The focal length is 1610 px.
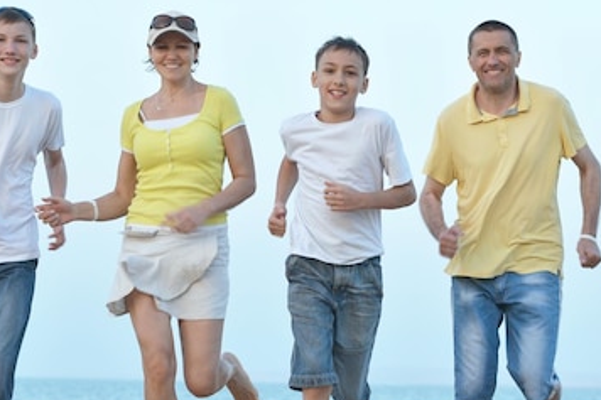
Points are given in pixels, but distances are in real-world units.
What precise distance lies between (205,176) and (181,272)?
51 cm

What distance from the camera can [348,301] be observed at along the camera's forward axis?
802 cm

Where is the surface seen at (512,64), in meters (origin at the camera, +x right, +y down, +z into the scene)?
(1.12, -0.72, 8.53)

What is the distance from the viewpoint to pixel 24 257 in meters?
8.58

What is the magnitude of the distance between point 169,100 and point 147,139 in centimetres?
27

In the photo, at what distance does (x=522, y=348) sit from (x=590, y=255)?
60 centimetres

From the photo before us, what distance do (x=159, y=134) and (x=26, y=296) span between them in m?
1.18

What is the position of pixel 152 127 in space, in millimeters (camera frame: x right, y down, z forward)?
(-763, -375, 8305)

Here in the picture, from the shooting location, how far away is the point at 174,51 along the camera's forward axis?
8348 millimetres

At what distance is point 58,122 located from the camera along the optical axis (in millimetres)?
8888

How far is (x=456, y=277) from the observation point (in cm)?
857

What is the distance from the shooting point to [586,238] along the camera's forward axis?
8.35 metres

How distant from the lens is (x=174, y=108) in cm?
837

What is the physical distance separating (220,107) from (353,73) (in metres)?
0.74

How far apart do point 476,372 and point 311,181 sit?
4.51 ft

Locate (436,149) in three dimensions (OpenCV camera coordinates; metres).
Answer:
(0.73, -0.27, 8.64)

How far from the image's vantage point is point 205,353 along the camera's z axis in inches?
327

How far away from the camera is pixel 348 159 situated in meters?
8.07
